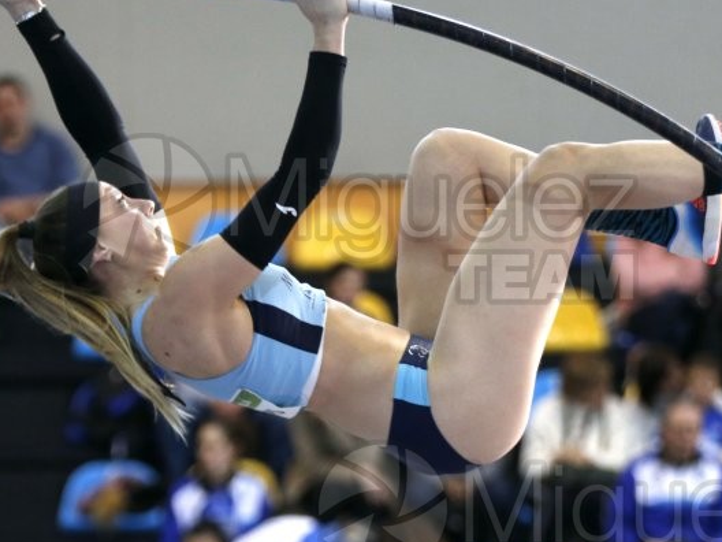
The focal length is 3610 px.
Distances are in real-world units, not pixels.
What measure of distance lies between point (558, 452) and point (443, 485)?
1261mm

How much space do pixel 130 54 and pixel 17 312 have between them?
163cm

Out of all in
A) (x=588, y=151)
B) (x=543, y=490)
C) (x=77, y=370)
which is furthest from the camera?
(x=77, y=370)

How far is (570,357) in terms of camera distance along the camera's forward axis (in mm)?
16443

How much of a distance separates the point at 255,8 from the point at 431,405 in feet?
41.6

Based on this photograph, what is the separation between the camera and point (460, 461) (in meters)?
8.51

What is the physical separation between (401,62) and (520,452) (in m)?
4.67

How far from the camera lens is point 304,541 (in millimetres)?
13804

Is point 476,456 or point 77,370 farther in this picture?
point 77,370

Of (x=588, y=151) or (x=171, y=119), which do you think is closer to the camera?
(x=588, y=151)

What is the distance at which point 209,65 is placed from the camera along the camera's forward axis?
2085 centimetres

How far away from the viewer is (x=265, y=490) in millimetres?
15733

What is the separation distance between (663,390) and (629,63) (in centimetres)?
389

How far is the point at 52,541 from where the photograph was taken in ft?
58.4

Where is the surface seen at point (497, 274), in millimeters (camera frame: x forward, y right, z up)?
(7766, 292, -7)

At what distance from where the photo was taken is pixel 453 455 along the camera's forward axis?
27.5 ft

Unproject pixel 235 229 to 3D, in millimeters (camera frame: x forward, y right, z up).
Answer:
(7453, -258, 86)

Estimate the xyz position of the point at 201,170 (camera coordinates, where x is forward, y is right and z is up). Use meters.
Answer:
(21.23, -0.94, 0.59)

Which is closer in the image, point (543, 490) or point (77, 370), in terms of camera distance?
point (543, 490)

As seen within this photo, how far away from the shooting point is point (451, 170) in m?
8.54

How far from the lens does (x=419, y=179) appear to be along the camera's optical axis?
28.1 feet

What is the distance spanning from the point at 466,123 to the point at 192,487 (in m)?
4.84

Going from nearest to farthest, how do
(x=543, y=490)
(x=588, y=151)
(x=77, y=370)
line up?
(x=588, y=151), (x=543, y=490), (x=77, y=370)
